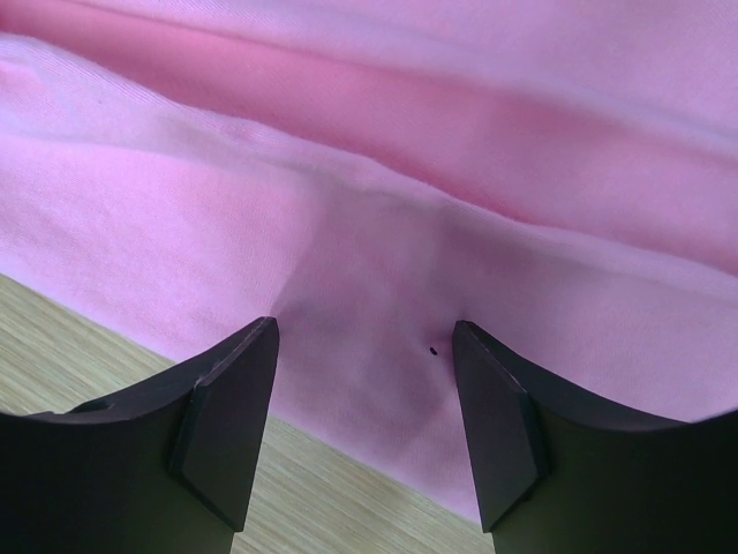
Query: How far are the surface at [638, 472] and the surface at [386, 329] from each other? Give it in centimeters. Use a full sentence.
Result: The Euclidean distance from the surface at [638, 472] to the surface at [386, 329] measures 10.8 cm.
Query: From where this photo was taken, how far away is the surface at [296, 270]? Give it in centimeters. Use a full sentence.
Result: The distance between the lens and the surface at [296, 270] is 15.3 cm.
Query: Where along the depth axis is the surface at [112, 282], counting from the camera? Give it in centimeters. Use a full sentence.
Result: Measured from the camera, the surface at [112, 282] is 16.4 cm away.
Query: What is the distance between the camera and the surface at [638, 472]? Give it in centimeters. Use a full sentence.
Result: The surface at [638, 472] is at a depth of 5.1 cm.
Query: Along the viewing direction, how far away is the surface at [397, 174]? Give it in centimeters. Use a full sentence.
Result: The range from the camera to the surface at [397, 174] is 14.5 cm.
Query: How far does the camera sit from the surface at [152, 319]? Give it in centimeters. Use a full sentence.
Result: The distance from the camera to the surface at [152, 319] is 16.4 cm.
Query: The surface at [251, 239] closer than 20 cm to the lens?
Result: Yes
